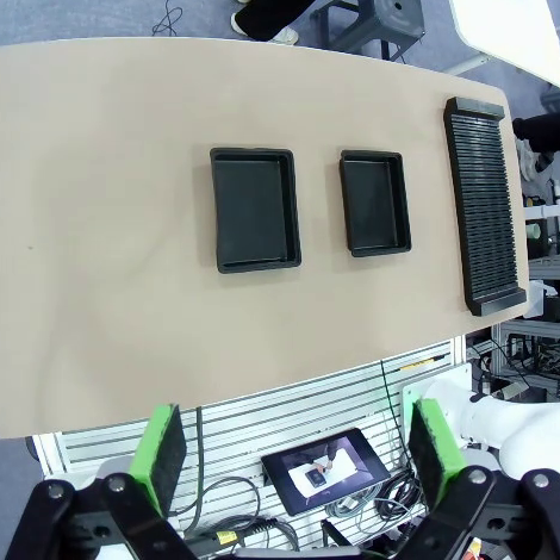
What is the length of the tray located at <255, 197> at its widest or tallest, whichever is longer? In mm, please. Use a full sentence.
The actual length of the tray located at <255, 197> is close to 189 mm.
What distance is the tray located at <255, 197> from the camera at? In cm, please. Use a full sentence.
The z-distance from the camera to the tray located at <255, 197> is 68.1 cm.
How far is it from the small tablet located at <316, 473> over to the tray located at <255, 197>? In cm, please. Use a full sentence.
The real-world distance between the small tablet located at <316, 473> and the tray located at <255, 197> is approximately 56.7 cm.
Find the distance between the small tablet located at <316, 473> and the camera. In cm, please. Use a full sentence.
The estimated depth of the small tablet located at <316, 473> from the camera is 83.3 cm.
